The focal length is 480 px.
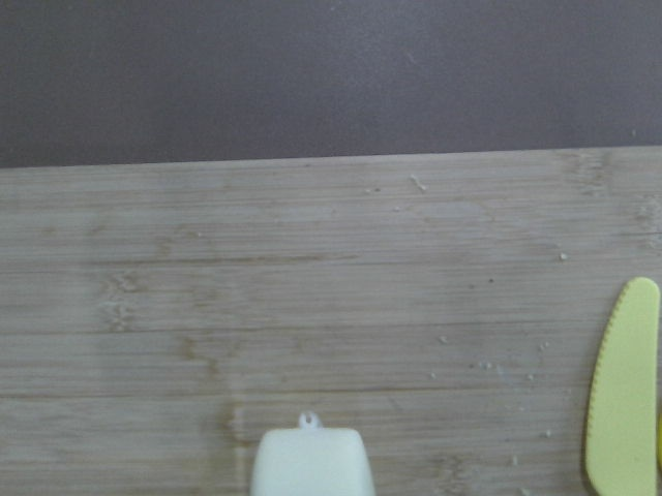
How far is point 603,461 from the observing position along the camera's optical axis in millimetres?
162

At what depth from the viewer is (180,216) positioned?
181mm

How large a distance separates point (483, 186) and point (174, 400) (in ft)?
0.453

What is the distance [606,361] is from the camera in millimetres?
167

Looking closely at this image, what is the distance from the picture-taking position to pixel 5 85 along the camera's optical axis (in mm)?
206

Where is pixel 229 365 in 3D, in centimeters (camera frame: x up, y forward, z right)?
(-4.3, 17.4, -3.7)

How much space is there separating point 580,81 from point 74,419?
238mm

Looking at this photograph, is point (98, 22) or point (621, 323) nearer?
point (621, 323)

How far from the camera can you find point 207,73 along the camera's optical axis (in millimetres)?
204

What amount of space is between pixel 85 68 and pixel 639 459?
262 mm

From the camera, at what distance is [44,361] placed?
17.5 cm

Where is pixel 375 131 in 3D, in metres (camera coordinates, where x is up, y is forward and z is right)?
(0.048, 0.198, 0.018)

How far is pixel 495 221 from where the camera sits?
0.177m

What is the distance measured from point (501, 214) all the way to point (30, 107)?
0.200 m

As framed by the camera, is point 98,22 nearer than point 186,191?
No

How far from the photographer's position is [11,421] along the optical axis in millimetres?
172

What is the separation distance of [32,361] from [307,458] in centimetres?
11.2

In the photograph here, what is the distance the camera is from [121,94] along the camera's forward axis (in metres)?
0.204

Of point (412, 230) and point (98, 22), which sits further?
point (98, 22)

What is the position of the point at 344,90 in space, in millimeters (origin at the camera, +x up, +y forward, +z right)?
(66, 202, 5)

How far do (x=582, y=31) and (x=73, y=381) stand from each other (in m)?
0.246
